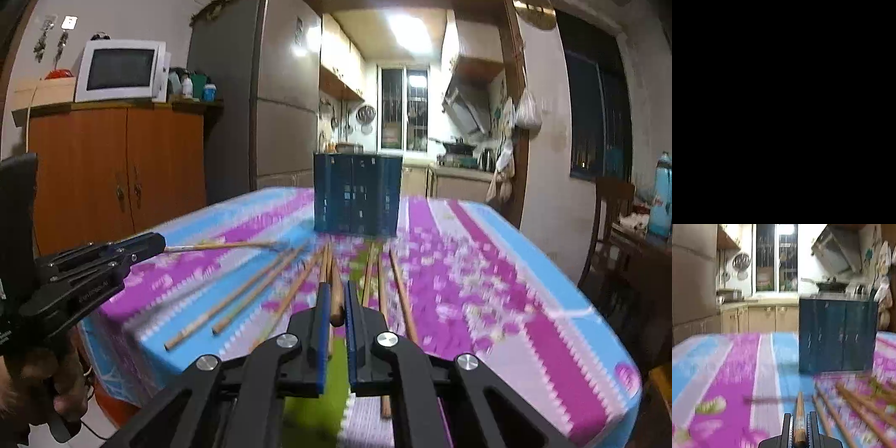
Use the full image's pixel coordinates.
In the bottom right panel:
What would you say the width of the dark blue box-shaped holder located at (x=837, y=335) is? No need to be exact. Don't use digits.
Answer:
Fourteen centimetres
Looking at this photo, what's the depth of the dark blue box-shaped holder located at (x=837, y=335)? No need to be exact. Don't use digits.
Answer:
Forty centimetres
